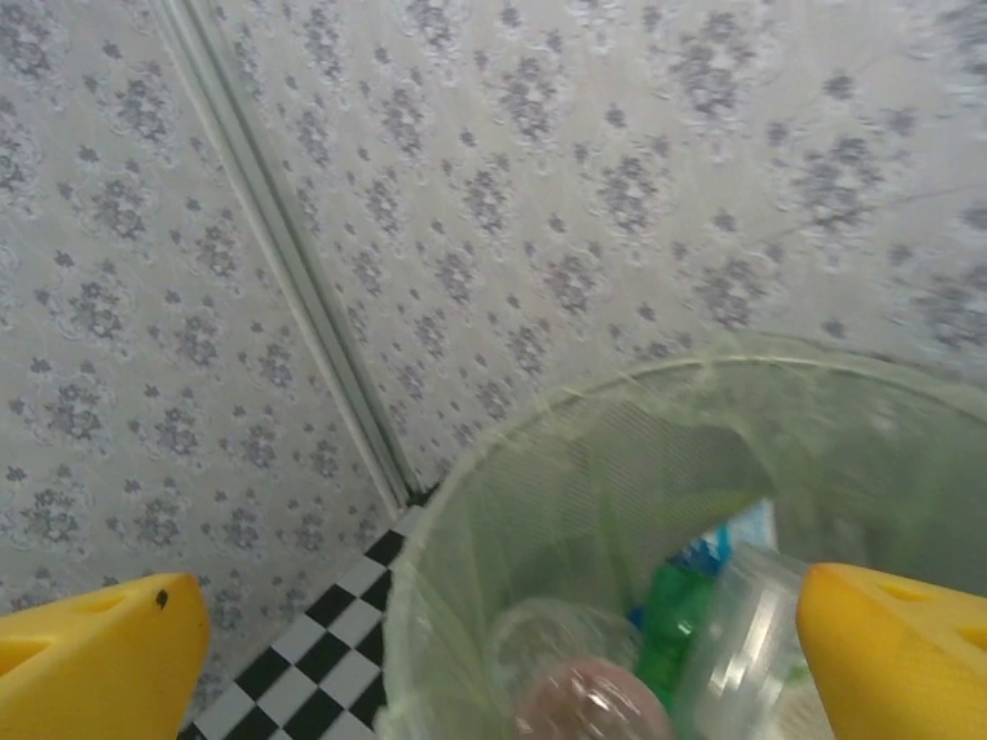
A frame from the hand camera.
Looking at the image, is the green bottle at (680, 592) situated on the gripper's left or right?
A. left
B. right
B.
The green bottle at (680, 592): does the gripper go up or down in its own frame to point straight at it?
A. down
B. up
A.
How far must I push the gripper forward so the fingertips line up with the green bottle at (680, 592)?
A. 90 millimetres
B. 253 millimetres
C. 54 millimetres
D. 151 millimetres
D.
